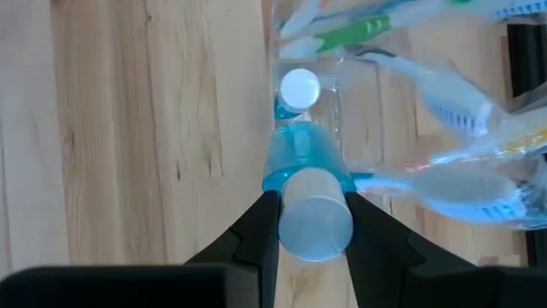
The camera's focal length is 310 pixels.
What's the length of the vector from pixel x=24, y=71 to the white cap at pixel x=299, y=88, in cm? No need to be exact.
24 centimetres
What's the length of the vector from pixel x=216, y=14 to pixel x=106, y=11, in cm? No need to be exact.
9 centimetres
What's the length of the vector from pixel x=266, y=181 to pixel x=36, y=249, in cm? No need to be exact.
25 centimetres
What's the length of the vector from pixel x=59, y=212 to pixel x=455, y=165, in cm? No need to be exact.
29 centimetres
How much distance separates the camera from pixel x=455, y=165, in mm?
99 millimetres
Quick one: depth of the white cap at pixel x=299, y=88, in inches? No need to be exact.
7 inches
